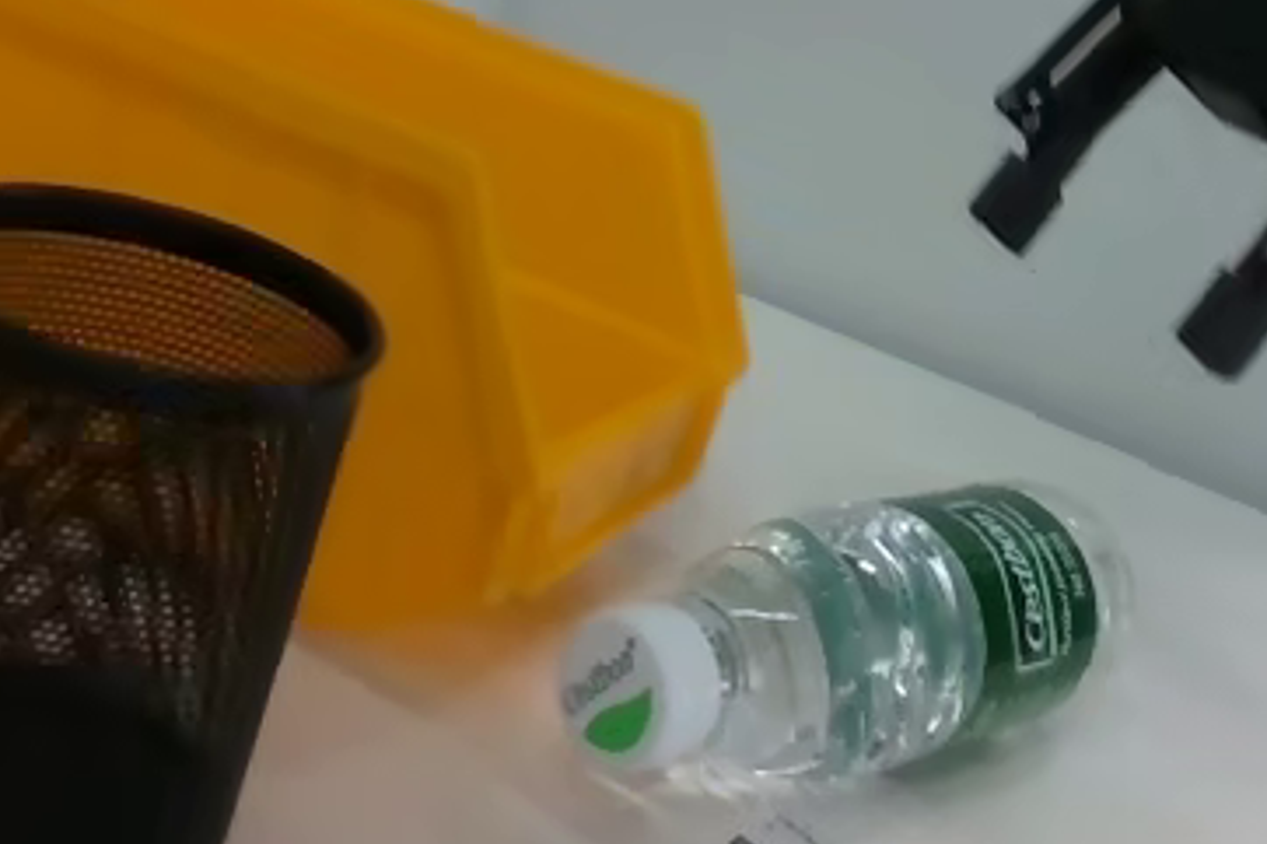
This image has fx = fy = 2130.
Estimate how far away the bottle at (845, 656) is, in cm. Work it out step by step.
Real size ≈ 5.8 cm
Edges: (822, 512), (865, 771)
Apparent size = √((865 - 822)² + (771 - 512)²) = 263 px
Distance = focal length · real size / apparent size = 2130 · 5.8 / 263 = 47.0 cm
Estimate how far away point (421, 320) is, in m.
0.455
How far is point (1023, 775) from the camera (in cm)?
52.9
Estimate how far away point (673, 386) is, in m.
0.533
